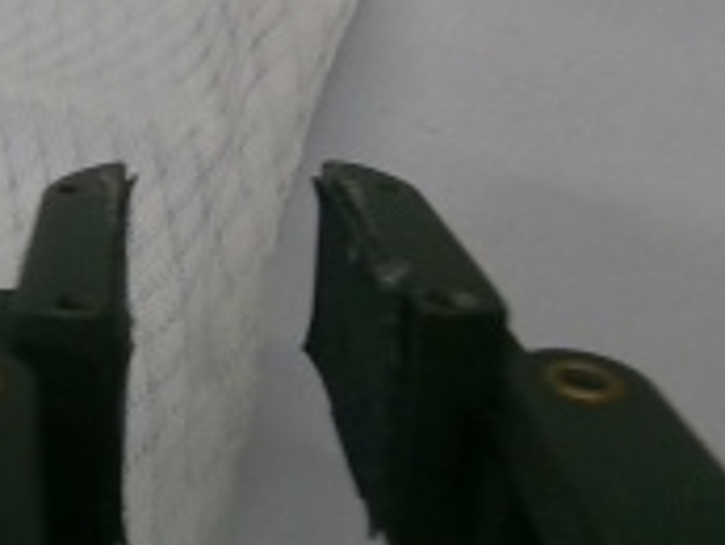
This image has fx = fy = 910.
Distance of pixel (559,429) from the lens, in cm?

7.1 centimeters

Checking: how far is pixel (261,454) from my camera right now, in cm?

12.1 centimeters

distance from camera to pixel (207,228), in cm?

13.0 centimeters

